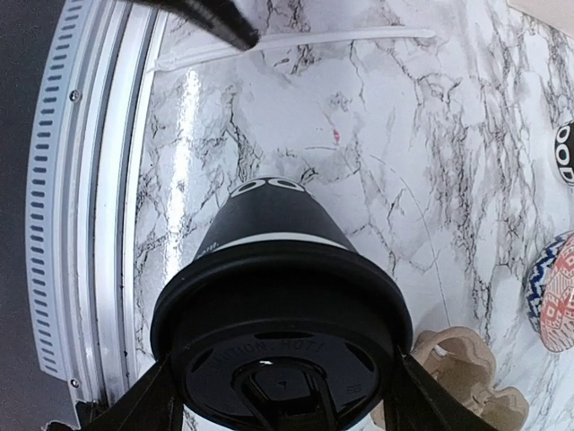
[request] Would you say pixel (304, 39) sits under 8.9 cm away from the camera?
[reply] no
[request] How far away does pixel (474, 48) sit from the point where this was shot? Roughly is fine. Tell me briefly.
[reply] It's roughly 22 cm from the lens.
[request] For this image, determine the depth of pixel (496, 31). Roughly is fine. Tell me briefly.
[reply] Around 22 cm.
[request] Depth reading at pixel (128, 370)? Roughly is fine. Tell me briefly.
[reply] Its depth is about 23 cm.
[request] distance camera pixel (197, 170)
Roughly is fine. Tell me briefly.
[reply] Close to 22 cm.
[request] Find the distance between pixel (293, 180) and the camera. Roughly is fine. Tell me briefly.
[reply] Approximately 22 cm.
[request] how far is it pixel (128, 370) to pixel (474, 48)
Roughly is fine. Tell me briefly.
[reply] My estimate is 43 cm.
